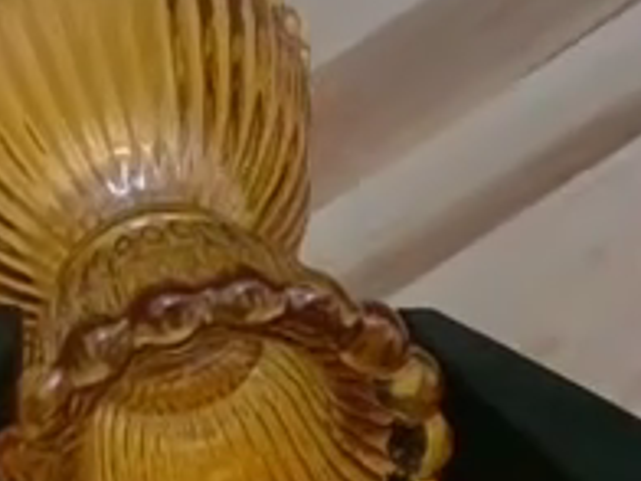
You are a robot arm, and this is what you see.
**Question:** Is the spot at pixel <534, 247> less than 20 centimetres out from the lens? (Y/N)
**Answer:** N

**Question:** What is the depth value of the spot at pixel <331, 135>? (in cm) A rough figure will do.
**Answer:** around 39 centimetres

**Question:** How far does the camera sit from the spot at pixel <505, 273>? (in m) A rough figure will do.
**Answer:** around 0.42 metres

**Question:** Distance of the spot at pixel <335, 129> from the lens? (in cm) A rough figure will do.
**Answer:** around 39 centimetres

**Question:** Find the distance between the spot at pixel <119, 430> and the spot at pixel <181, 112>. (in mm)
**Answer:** around 44 millimetres

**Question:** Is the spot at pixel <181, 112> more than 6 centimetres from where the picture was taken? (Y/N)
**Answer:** Y

